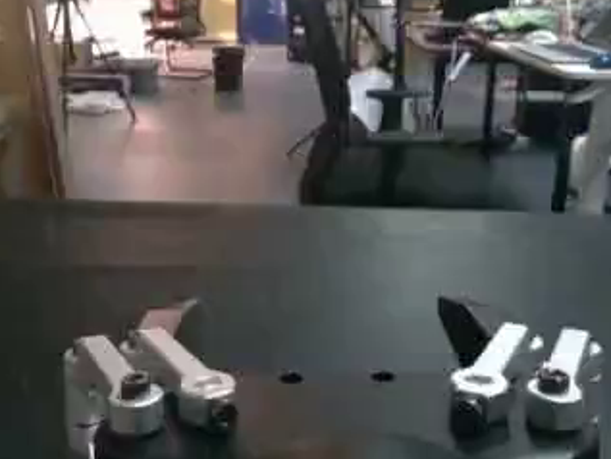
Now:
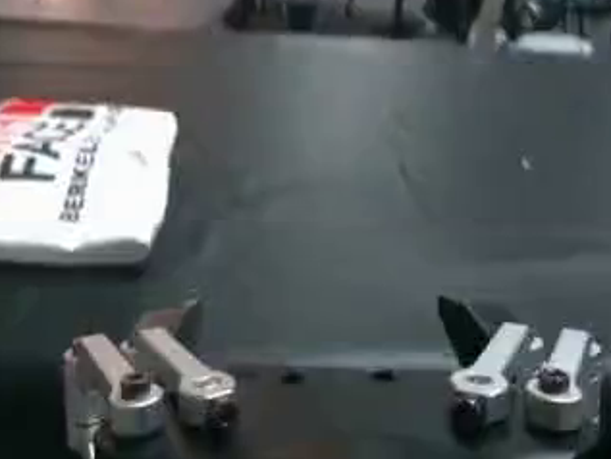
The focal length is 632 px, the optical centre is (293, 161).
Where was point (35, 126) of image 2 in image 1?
hidden
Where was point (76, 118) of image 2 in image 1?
hidden
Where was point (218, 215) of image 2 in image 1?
out of view
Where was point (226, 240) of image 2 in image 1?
out of view
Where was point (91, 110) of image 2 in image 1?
hidden
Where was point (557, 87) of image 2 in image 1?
out of view
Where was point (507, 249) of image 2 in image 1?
out of view
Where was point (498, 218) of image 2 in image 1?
out of view
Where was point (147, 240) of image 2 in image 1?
out of view
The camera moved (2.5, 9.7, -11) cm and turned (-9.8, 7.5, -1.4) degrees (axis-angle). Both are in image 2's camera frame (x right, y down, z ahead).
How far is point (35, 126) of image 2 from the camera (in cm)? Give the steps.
Match in image 1: hidden, so can't triangulate
Depth: about 47.1 cm
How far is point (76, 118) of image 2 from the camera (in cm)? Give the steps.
Match in image 1: hidden, so can't triangulate
Depth: about 48.8 cm
